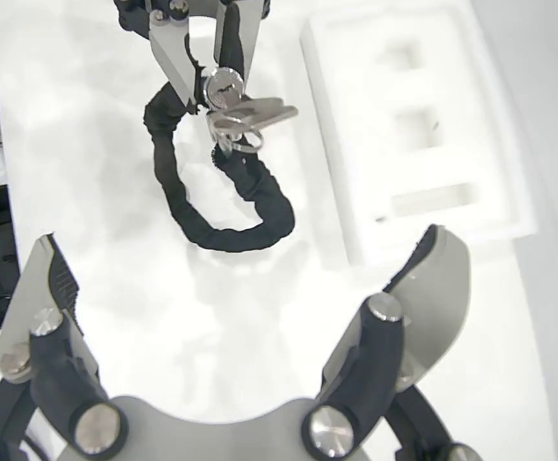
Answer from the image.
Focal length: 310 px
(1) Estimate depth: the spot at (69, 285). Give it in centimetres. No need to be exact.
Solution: About 10 cm
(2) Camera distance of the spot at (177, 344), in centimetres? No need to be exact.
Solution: About 36 cm
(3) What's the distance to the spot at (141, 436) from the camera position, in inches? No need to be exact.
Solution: About 2 in
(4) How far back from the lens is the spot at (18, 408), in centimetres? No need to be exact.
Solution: About 6 cm
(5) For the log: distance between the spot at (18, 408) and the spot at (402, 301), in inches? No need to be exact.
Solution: About 4 in
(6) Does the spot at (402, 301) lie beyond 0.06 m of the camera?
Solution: Yes
